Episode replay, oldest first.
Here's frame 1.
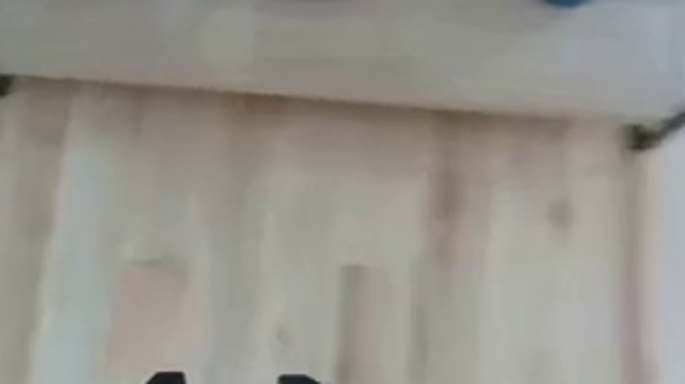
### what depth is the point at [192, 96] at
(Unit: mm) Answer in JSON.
{"result_mm": 510}

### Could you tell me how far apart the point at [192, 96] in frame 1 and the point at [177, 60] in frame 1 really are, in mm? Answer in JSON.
{"result_mm": 43}

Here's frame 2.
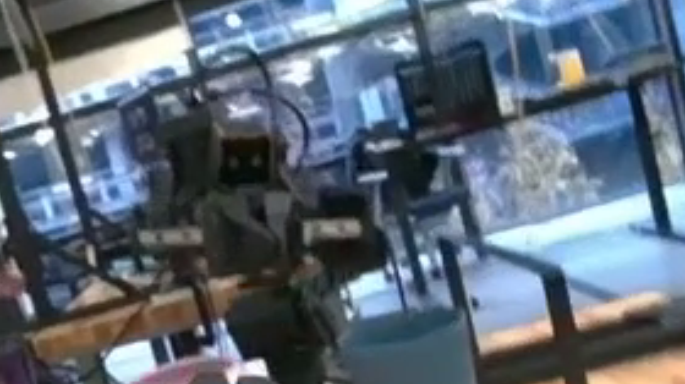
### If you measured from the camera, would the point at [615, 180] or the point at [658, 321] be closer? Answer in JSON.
{"result": "point at [658, 321]"}

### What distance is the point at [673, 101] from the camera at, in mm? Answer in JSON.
{"result_mm": 4600}

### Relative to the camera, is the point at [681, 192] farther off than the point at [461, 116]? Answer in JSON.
{"result": true}

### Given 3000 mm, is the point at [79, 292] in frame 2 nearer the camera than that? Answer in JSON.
{"result": true}

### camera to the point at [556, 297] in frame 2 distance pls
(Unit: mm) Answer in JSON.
{"result_mm": 424}

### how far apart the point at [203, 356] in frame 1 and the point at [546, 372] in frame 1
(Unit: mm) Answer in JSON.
{"result_mm": 199}

